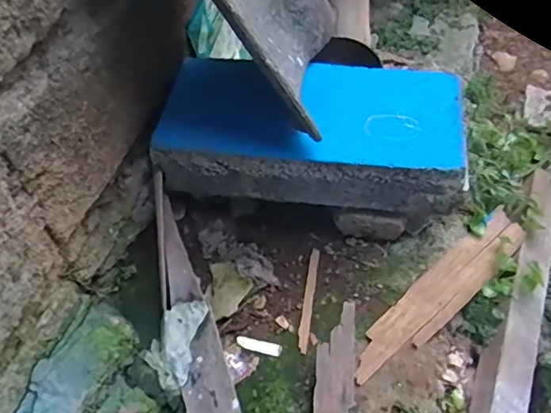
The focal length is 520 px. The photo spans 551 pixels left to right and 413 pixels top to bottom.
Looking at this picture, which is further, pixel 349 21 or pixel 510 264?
pixel 349 21

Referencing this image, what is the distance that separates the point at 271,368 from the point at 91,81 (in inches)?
15.90

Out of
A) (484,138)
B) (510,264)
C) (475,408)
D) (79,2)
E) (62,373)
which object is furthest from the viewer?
(484,138)

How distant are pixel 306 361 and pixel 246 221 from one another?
0.758ft

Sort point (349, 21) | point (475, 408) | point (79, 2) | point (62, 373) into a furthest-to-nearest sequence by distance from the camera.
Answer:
point (349, 21) → point (475, 408) → point (62, 373) → point (79, 2)

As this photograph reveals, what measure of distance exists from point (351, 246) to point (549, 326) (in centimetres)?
29.1

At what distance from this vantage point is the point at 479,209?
754 mm

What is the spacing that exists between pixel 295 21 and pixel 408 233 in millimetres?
335

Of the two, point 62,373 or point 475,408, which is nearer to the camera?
point 62,373

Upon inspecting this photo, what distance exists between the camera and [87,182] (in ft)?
1.985

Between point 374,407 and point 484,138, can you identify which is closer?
point 374,407

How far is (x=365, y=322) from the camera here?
67.4 cm

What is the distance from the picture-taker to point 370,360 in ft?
2.096

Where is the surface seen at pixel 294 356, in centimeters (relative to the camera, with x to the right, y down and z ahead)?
(2.4, 19.1, 66.3)

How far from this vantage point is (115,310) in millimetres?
671

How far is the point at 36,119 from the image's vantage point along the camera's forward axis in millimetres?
500

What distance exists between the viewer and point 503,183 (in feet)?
2.504

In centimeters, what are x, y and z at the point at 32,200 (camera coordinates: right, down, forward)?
(-24.5, -0.6, 52.4)

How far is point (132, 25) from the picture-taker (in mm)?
630

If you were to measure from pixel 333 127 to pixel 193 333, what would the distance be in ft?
1.055

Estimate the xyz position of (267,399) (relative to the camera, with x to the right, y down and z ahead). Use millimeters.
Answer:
(-10, 238, 641)

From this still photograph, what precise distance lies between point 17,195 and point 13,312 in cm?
12.1

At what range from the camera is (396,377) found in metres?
0.625
